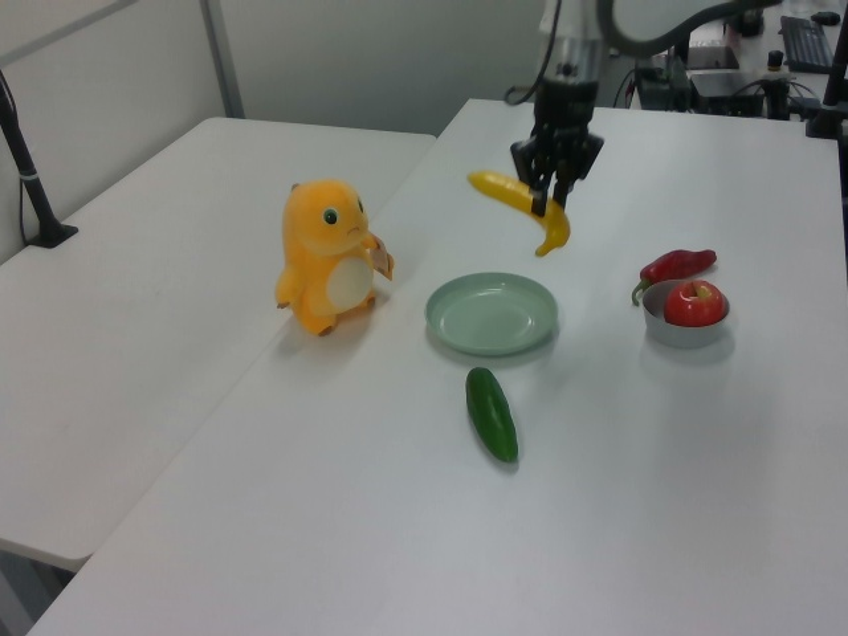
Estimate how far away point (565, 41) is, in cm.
94.0
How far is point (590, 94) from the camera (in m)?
0.98
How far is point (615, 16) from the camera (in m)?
0.83
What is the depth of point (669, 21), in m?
0.82
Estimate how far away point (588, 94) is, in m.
0.98
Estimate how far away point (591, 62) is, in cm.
95.4
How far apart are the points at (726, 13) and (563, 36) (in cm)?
19.3
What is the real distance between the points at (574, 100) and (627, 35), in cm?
14.8
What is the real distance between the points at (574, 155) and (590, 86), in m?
0.09
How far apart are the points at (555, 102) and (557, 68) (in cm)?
4.2
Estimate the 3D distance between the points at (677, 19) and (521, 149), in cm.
25.1
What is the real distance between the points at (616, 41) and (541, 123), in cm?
17.1
